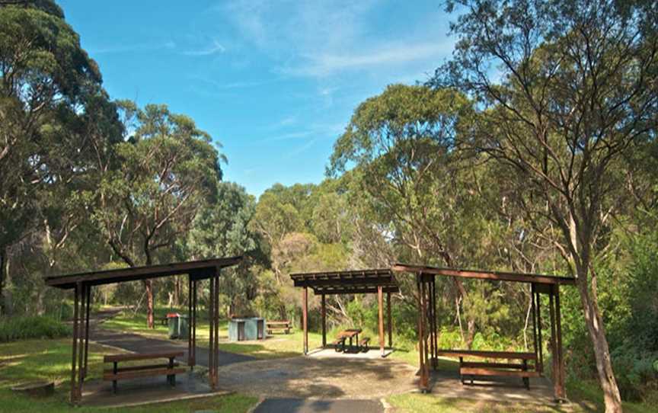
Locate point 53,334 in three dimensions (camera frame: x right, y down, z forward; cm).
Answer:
(-1083, 502, 1866)

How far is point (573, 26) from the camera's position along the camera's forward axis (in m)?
8.52

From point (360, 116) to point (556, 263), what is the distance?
9.36 metres

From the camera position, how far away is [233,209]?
3588 centimetres

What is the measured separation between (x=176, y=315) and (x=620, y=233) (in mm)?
17870

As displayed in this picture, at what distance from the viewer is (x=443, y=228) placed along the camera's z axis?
60.0ft

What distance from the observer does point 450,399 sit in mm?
8977

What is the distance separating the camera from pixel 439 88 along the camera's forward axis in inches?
407

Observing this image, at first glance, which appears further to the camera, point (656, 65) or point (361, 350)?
point (361, 350)

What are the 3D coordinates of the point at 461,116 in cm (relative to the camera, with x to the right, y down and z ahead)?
(345, -234, 1232)

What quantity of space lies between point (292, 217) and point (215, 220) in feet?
24.8

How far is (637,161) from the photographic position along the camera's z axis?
10.6 metres

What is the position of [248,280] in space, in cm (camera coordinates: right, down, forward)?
(-562, 514, 3316)

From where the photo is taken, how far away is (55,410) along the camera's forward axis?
25.6 feet

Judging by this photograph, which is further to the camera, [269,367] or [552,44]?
[269,367]

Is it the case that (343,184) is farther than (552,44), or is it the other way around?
(343,184)

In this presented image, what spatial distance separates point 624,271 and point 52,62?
22507mm

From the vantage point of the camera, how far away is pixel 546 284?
1042 cm

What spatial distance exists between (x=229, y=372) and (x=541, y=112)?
948 centimetres

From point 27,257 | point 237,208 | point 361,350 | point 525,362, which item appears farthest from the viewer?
point 237,208

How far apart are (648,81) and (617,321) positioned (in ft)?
28.6

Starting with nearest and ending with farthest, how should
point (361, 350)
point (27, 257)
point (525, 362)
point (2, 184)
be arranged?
point (525, 362), point (361, 350), point (2, 184), point (27, 257)

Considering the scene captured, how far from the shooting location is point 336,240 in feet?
123
